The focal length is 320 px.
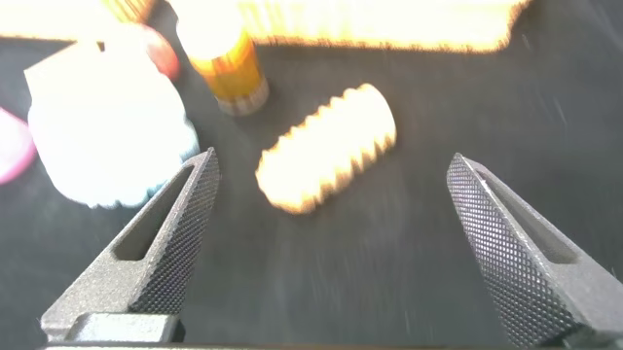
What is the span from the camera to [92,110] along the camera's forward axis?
266 mm

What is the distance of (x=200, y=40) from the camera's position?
296 millimetres

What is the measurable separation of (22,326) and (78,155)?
7.59 inches

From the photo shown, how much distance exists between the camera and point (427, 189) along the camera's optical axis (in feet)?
0.970

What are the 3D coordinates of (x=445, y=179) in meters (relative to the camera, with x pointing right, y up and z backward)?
(0.128, -0.001, -0.296)

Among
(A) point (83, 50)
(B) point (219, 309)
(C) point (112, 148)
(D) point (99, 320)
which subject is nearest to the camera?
(D) point (99, 320)

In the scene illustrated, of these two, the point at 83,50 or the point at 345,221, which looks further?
the point at 83,50

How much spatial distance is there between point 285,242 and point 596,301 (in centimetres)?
24.6

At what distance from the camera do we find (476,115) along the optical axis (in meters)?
0.316

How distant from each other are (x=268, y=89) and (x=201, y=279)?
0.708 feet

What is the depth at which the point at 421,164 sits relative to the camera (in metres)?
0.306

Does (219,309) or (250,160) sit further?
(250,160)

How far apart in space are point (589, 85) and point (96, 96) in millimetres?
464

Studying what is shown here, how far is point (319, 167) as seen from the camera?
0.947 feet

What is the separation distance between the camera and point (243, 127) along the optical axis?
0.353 meters

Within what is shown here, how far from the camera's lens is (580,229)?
10.29 inches

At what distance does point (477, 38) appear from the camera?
33.6 cm

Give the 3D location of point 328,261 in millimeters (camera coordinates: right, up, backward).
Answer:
(17, -75, -285)

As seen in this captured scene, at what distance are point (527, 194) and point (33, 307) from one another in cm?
48.2

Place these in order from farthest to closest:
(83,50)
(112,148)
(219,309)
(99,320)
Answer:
(83,50) → (219,309) → (112,148) → (99,320)

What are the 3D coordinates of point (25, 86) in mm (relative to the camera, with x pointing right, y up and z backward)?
(-392, 128, -432)

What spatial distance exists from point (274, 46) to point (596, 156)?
353 mm

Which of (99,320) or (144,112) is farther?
(144,112)
